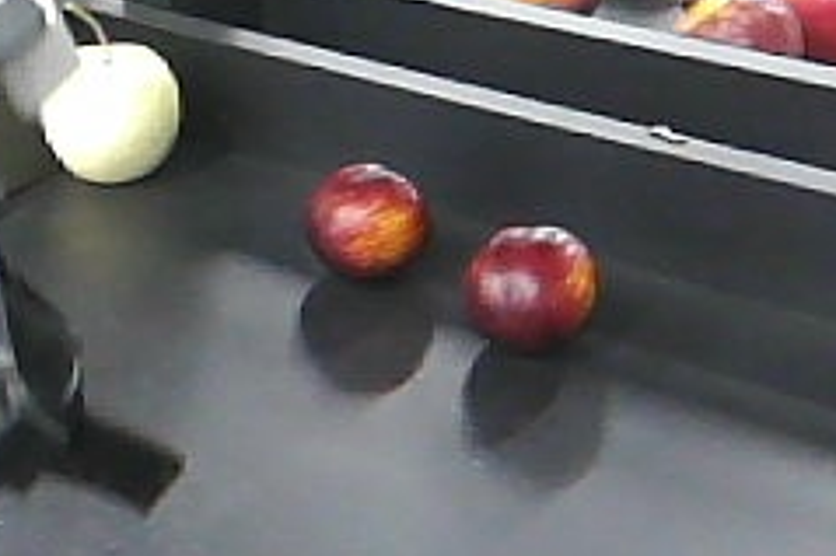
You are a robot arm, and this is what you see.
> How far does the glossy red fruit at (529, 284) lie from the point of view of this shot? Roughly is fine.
~80 cm
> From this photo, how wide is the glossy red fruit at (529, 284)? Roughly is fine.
~6 cm
